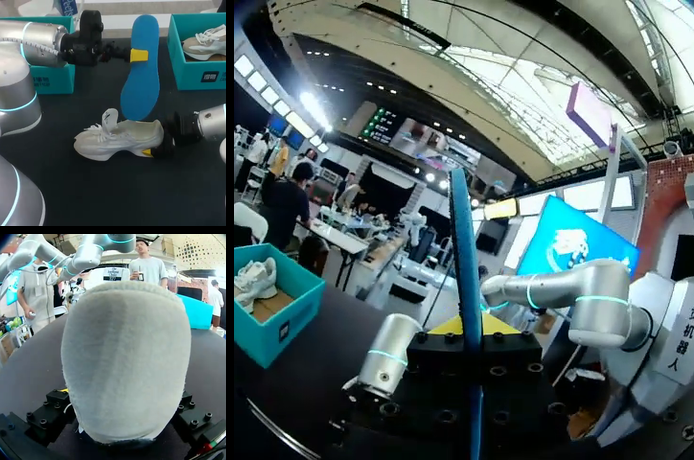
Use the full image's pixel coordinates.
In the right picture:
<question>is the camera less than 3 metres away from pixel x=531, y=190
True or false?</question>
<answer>false</answer>
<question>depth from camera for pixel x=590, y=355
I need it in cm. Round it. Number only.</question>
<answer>137</answer>
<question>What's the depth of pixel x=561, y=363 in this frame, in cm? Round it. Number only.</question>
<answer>150</answer>
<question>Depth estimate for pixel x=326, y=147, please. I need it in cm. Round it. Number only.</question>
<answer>492</answer>
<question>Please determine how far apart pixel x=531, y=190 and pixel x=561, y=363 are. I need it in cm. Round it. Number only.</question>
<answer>502</answer>
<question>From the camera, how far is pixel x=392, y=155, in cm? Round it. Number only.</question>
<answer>564</answer>
